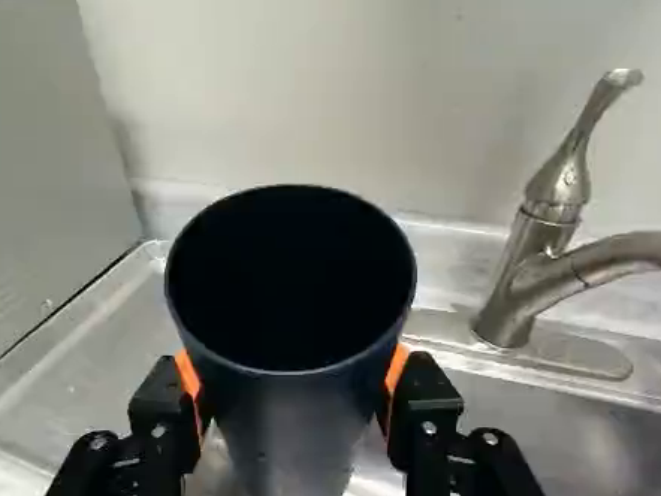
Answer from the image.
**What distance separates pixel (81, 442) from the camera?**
Estimated at 105 millimetres.

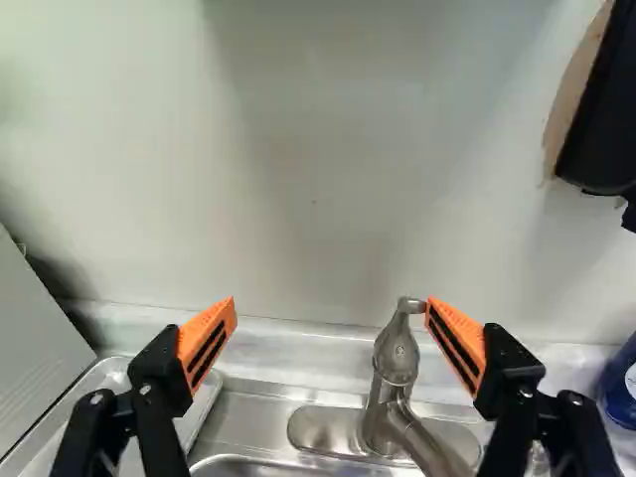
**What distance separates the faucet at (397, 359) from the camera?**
Estimated at 234 millimetres.

